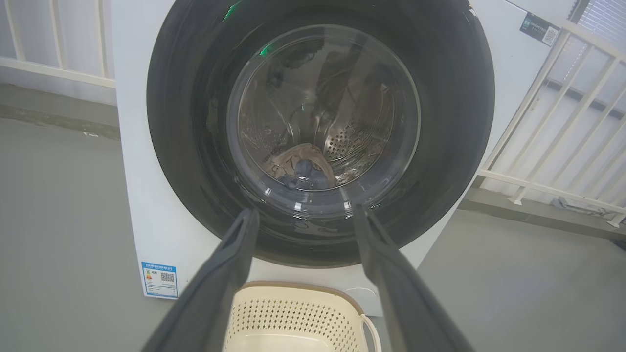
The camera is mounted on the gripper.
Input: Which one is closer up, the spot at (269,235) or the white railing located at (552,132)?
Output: spot at (269,235)
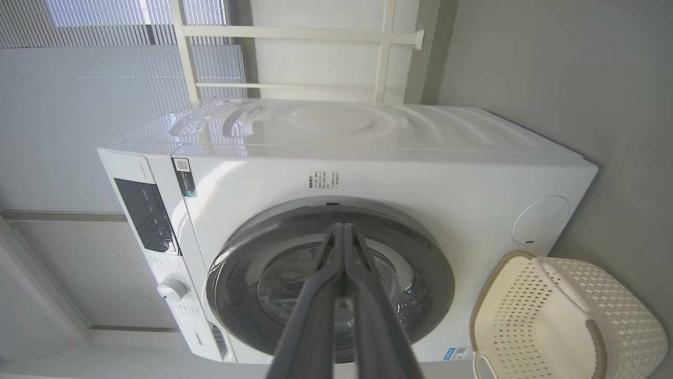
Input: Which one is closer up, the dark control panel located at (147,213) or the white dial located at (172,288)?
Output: dark control panel
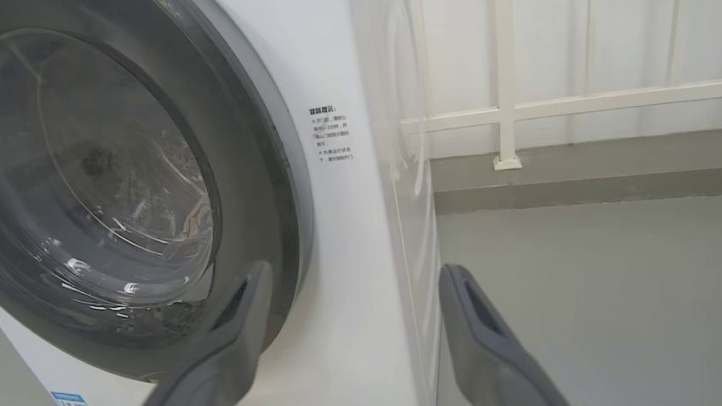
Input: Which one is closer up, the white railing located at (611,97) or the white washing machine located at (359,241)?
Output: white washing machine
